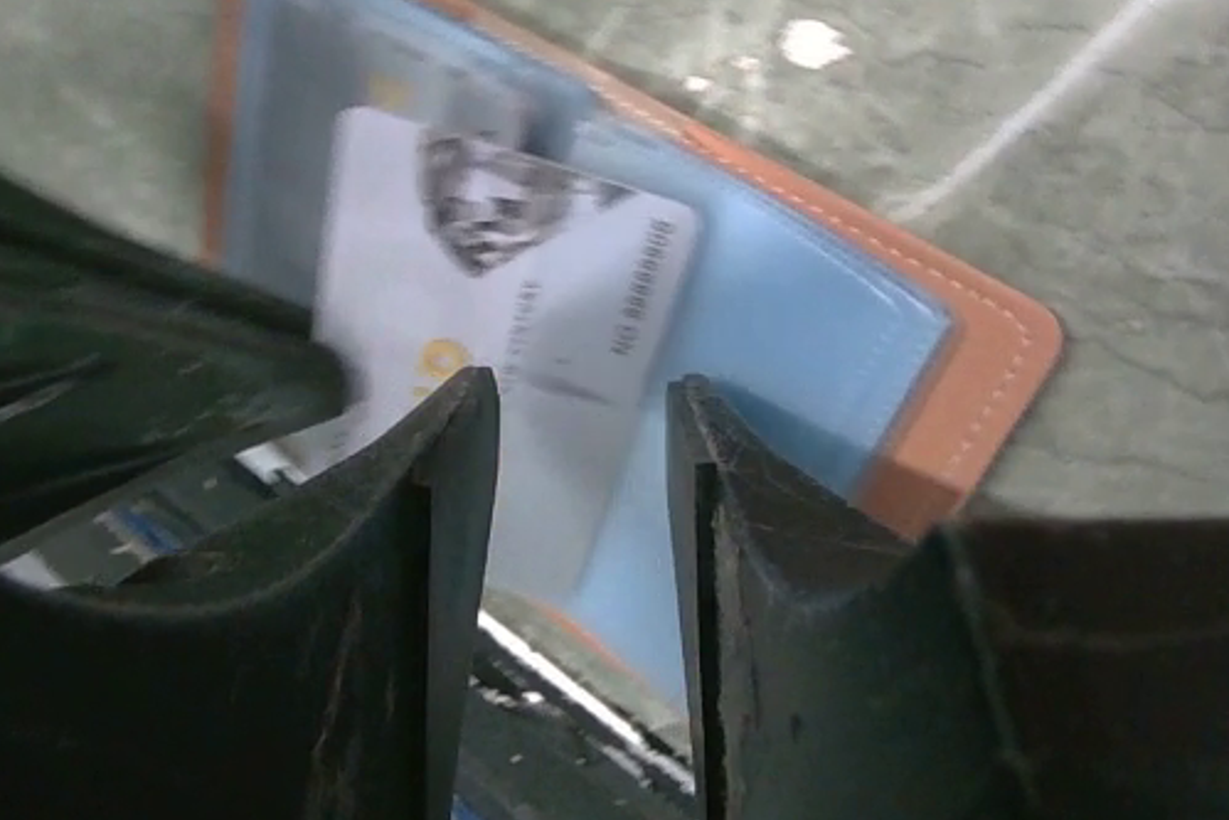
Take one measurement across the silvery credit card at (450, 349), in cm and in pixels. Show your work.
Real span ~ 5.7 cm
Opposite edges: (315, 307), (639, 409)
Span in pixels = sqrt((639 - 315)**2 + (409 - 307)**2) = 340 px
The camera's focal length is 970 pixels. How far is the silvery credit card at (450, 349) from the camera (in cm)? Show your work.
Depth = focal length * real span / span in pixels = 970 * 5.7 / 340 = 16.3 cm
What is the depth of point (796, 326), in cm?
13.8
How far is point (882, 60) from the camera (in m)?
0.125
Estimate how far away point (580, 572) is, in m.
0.179
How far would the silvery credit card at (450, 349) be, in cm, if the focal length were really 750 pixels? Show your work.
Depth = focal length * real span / span in pixels = 750 * 5.7 / 340 = 12.6 cm
